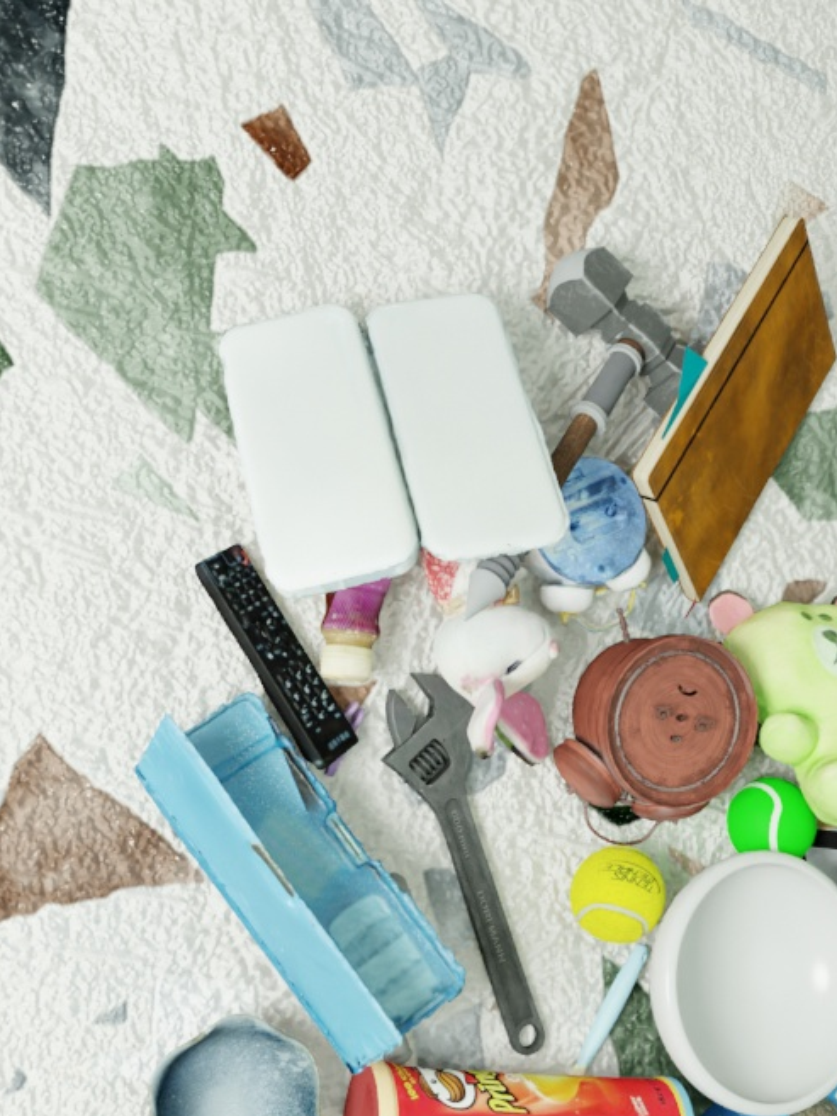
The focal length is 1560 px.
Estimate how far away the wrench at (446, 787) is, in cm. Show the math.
Edges: (426, 672), (513, 1049)
Actual size across the view ≈ 26.0 cm
Apparent size = √((513 − 426)² + (1049 − 672)²) = 387 px
Distance = focal length × actual size ÷ apparent size = 1560 × 26.0 ÷ 387 = 104.8 cm
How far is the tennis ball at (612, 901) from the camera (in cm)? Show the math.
Edges: (616, 845), (616, 944)
Actual size across the view ≈ 6.8 cm
Apparent size = 944 − 845 = 99 px
Distance = focal length × actual size ÷ apparent size = 1560 × 6.8 ÷ 99 = 107.2 cm
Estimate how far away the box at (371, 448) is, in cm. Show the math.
Edges: (241, 468), (533, 409)
Actual size across the view ≈ 18.4 cm
Apparent size = √((533 − 241)² + (468 − 409)²) = 298 px
Distance = focal length × actual size ÷ apparent size = 1560 × 18.4 ÷ 298 = 96.3 cm
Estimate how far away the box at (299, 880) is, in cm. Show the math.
Edges: (162, 719), (400, 1044)
Actual size across the view ≈ 23.6 cm
Apparent size = √((400 − 162)² + (1044 − 719)²) = 403 px
Distance = focal length × actual size ÷ apparent size = 1560 × 23.6 ÷ 403 = 91.4 cm
